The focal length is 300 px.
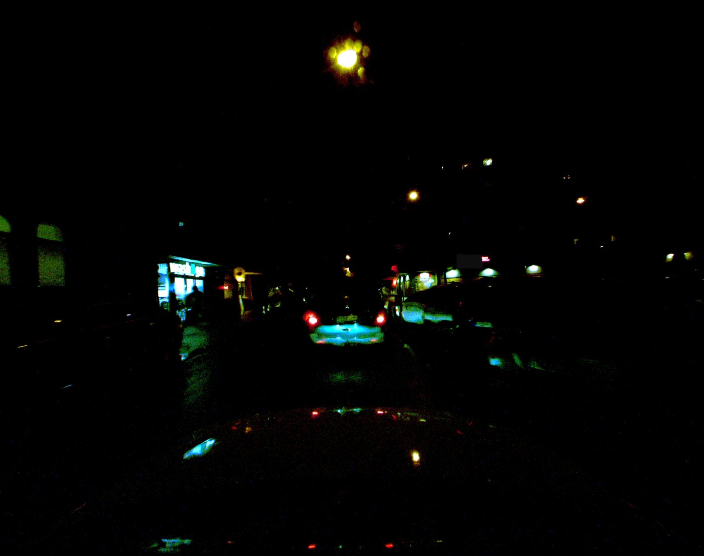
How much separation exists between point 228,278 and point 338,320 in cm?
1514

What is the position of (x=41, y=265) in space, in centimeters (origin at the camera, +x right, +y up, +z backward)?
(-838, 33, -806)

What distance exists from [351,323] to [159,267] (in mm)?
10167

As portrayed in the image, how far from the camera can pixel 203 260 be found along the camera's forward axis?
14.4 meters

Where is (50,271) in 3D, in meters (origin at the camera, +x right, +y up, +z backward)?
(-8.53, 0.17, -8.46)

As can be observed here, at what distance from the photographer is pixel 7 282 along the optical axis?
7.40 meters

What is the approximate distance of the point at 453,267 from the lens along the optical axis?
38.7m

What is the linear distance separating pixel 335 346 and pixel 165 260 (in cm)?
983

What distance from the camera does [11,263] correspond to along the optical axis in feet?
24.5

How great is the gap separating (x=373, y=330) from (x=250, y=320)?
11.8 metres

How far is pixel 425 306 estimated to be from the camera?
9.29 m

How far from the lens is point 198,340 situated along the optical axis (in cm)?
973

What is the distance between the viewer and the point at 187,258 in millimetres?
13073

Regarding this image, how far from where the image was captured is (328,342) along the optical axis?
272 inches

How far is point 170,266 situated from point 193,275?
9.11ft

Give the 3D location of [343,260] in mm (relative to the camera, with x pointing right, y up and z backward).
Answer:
(-180, 382, -6991)

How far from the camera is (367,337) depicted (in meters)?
6.91
